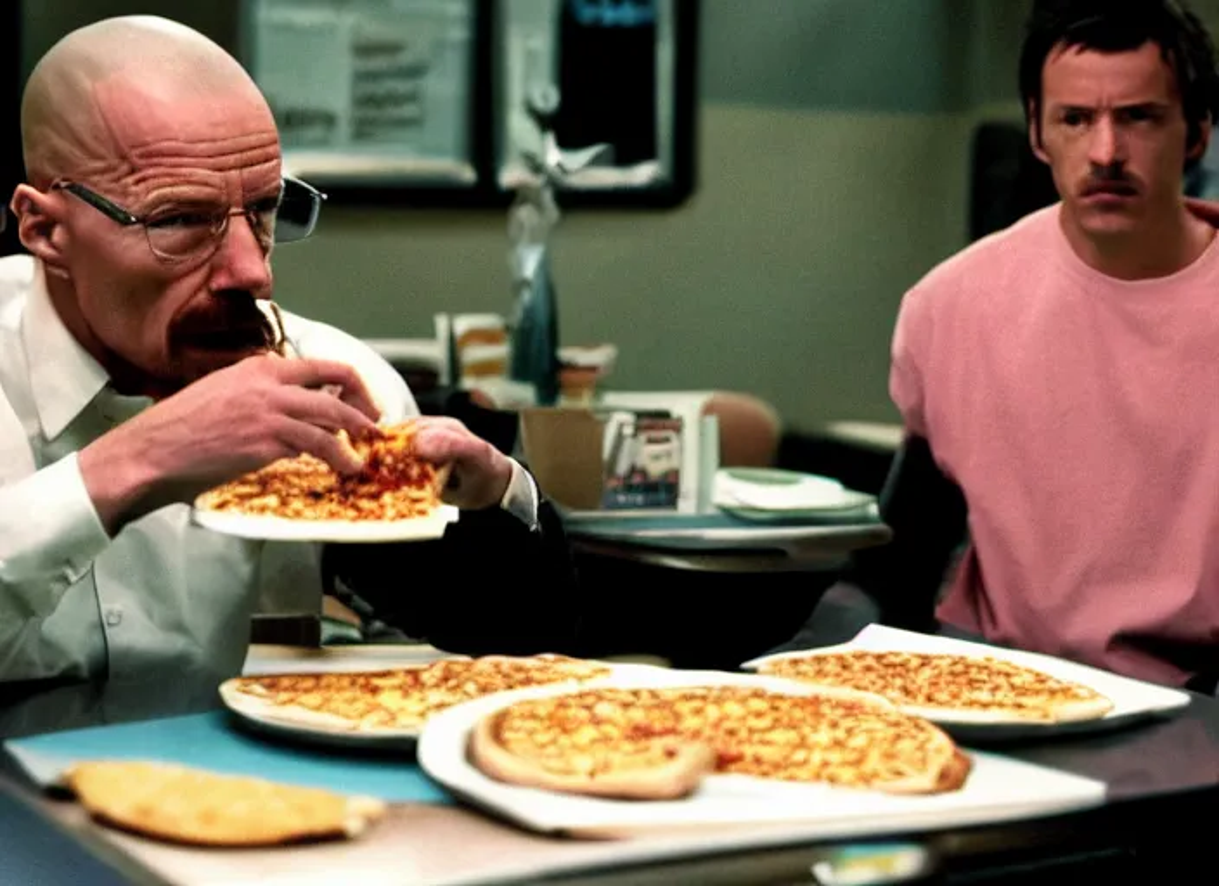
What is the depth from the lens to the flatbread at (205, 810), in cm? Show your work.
Edge pixels: (63, 782), (363, 832)
True size across the view ≈ 17.7 cm
Size in the image = √((363 − 63)² + (832 − 782)²) = 304 px
Focal length ≈ 2730 px
Depth = focal length × true size ÷ size in the image = 2730 × 17.7 ÷ 304 = 159.0 cm
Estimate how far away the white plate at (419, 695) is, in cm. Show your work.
Edge pixels: (224, 707), (612, 673)
True size across the view ≈ 25.0 cm
Size in the image = √((612 − 224)² + (707 − 673)²) = 389 px
Depth = focal length × true size ÷ size in the image = 2730 × 25.0 ÷ 389 = 175.4 cm
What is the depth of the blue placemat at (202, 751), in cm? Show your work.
Edge pixels: (5, 745), (416, 762)
True size across the view ≈ 26.1 cm
Size in the image = √((416 − 5)² + (762 − 745)²) = 411 px
Depth = focal length × true size ÷ size in the image = 2730 × 26.1 ÷ 411 = 173.4 cm
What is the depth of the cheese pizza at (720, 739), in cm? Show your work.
Edge pixels: (470, 749), (948, 736)
True size across the view ≈ 30.1 cm
Size in the image = √((948 − 470)² + (749 − 736)²) = 478 px
Depth = focal length × true size ÷ size in the image = 2730 × 30.1 ÷ 478 = 171.9 cm
